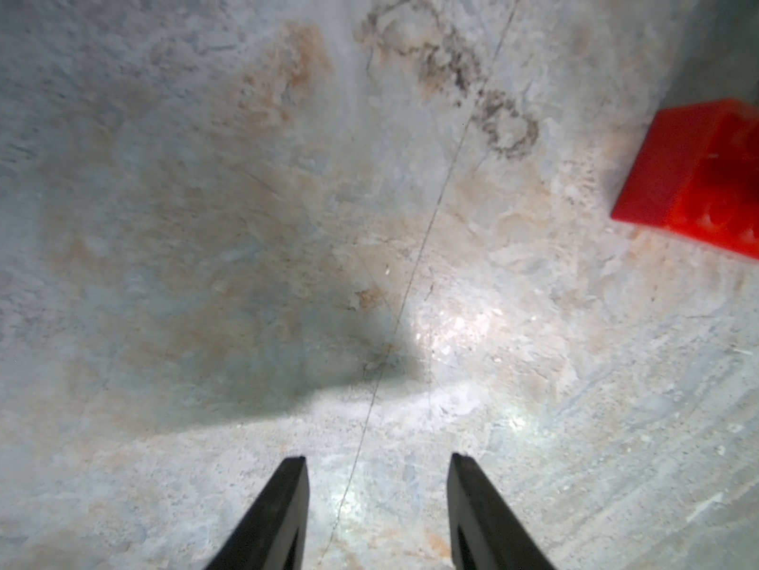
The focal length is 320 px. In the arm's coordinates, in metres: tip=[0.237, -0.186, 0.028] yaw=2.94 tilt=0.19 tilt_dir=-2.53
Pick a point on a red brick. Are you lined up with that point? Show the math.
Red brick: at (714, 173)
Where the gripper would land: (367, 415)
Offset right in the picture ~ 0.094 m
Offset up in the picture ~ 0.078 m
Picture right, in the arm's axes = (cos(yaw), sin(yaw)) = (cos(2.94), sin(2.94)) = (-0.980, 0.200)
Picture up, in the arm's axes = (-sin(yaw), cos(yaw)) = (-0.200, -0.980)
Move = offset right * picture right + offset up * picture up = 0.094 * (-0.980, 0.200) + 0.078 * (-0.200, -0.980) = (-0.108, -0.058) m
Target = tip + move = (0.237, -0.186) + (-0.108, -0.058) = (0.129, -0.244) m
Distance to move = sqrt((-0.108)**2 + (-0.058)**2) = 0.123 m
Lined up (within 0.02 m)? 0.123 >= 0.02, so no
